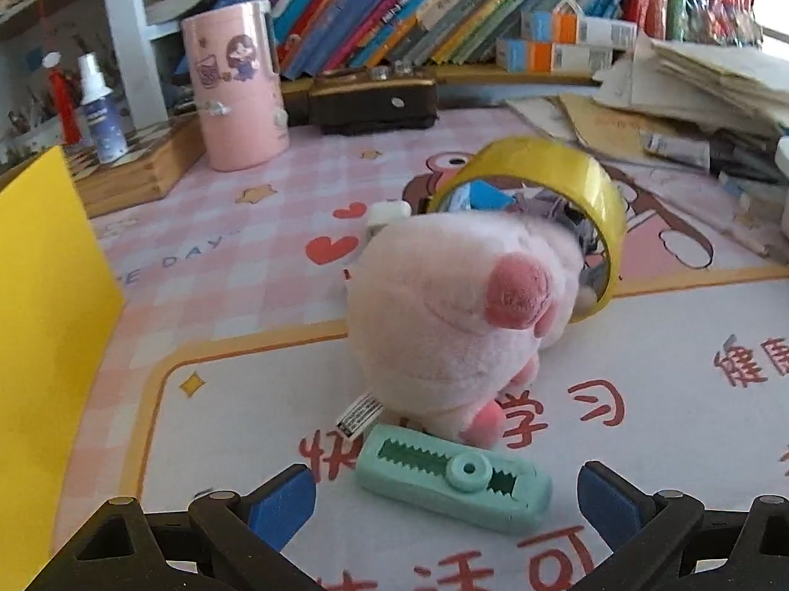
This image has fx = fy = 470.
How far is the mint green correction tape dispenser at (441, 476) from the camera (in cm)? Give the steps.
Real span ≈ 6.7 cm
Edge pixels: (359, 455), (548, 505)
Apparent span = √((548 − 359)² + (505 − 455)²) = 196 px
Distance from the camera = focal length × real span / apparent span = 470 × 6.7 / 196 = 16.1 cm
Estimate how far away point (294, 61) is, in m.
0.478
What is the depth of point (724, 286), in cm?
24.6
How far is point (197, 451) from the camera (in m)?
0.174
